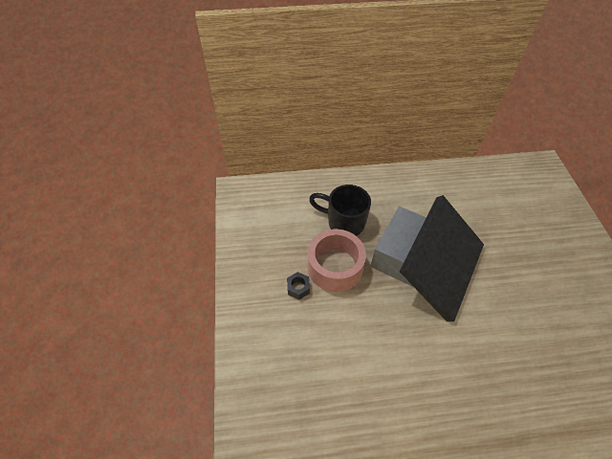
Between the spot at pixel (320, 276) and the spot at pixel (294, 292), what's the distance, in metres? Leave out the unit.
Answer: 0.05
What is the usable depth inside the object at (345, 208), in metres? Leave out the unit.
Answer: 0.06
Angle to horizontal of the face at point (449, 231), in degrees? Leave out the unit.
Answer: 39
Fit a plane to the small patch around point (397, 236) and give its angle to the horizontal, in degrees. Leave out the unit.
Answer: 0
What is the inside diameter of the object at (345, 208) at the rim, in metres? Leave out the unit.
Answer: 0.07
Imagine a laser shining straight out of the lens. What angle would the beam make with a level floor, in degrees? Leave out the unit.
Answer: 55
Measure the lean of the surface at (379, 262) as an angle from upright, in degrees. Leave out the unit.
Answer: 0
